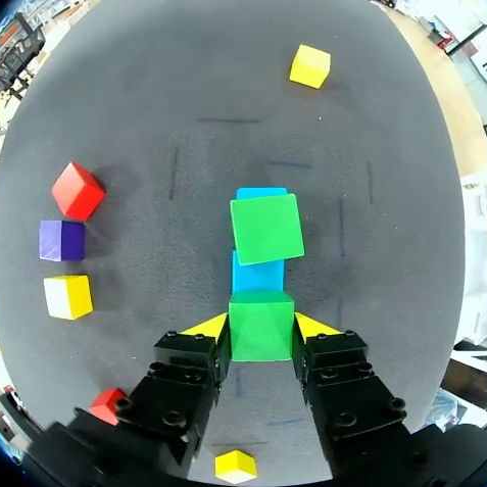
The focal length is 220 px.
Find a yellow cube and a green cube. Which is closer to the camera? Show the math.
Yellow cube: at (310, 65), depth ≈ 14.2 cm
Green cube: at (268, 235), depth ≈ 9.5 cm
Comparison: 9.5 < 14.2
Answer: green cube
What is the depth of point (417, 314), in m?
0.176
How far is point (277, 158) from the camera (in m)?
0.158
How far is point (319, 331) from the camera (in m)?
0.085
